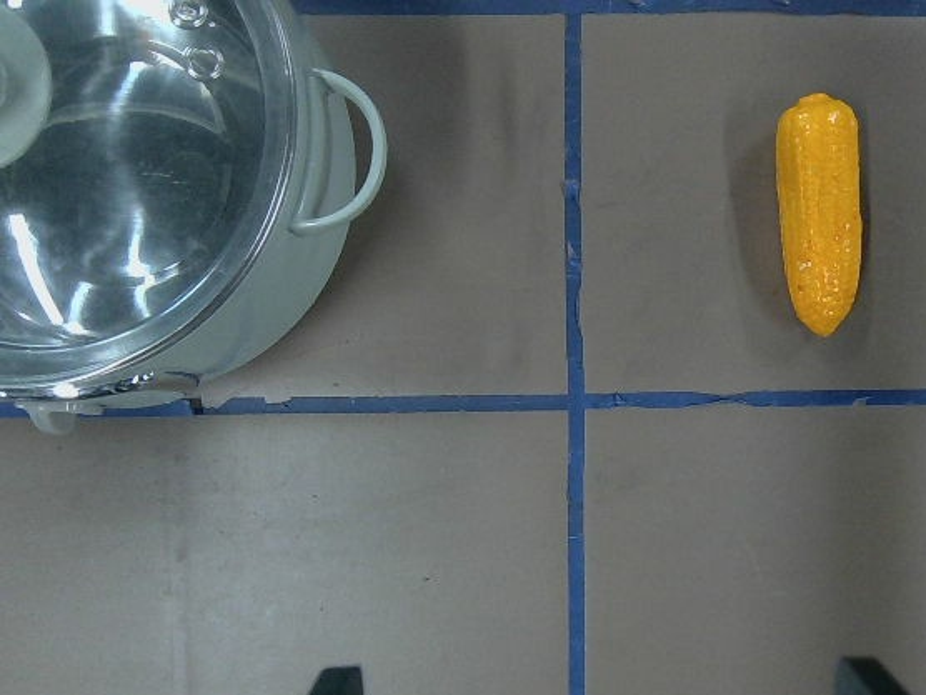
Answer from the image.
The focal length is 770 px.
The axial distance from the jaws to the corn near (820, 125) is 28.8cm.
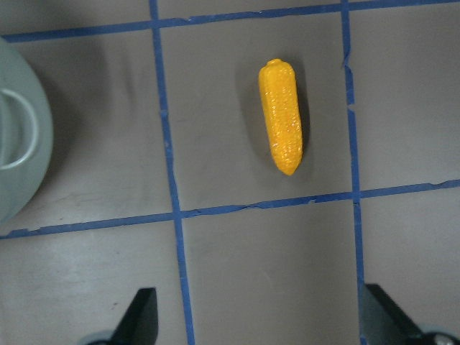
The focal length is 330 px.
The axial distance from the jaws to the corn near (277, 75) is 23.1cm.
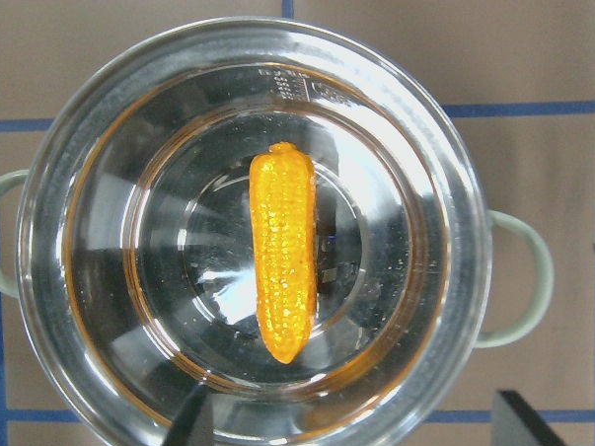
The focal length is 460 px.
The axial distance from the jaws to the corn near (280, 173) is 12.2cm.
